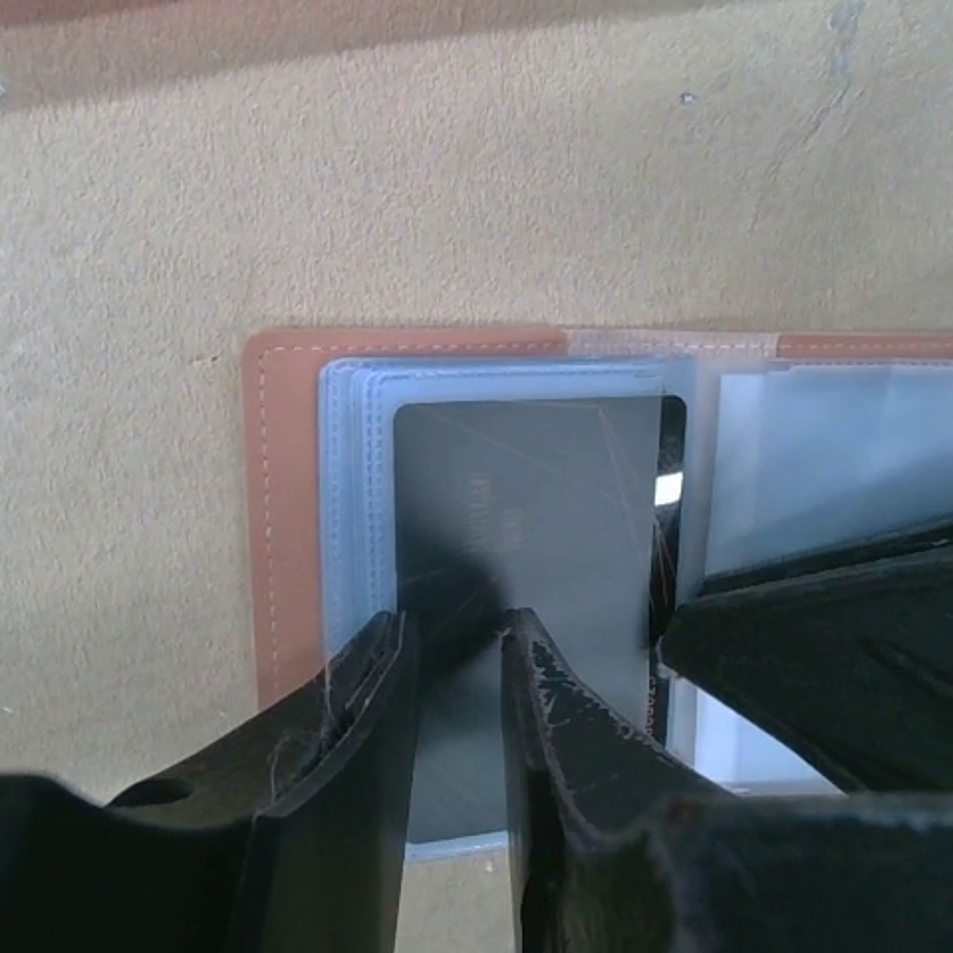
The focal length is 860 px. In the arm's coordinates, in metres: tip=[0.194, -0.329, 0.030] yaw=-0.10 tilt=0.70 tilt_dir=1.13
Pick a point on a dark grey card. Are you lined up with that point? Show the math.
Dark grey card: pixel (525, 499)
Going straight down, the gripper lands at: (441, 603)
Gap right in the image ≈ 0.016 m
Gap up in the image ≈ 0.020 m
Image right, in the arm's axes = (cos(yaw), sin(yaw)) = (cos(-0.10), sin(-0.10)) = (0.995, -0.100)
Image up, in the arm's axes = (-sin(yaw), cos(yaw)) = (0.100, 0.995)
Move = gap right · image right + gap up · image up = 0.016 · (0.995, -0.100) + 0.020 · (0.100, 0.995) = (0.018, 0.018) m
Target = tip + move = (0.194, -0.329) + (0.018, 0.018) = (0.212, -0.311) m
Length of the move = √(0.018² + 0.018²) = 0.025 m
Lined up (within 0.02 m)? 0.025 ≥ 0.02, so no
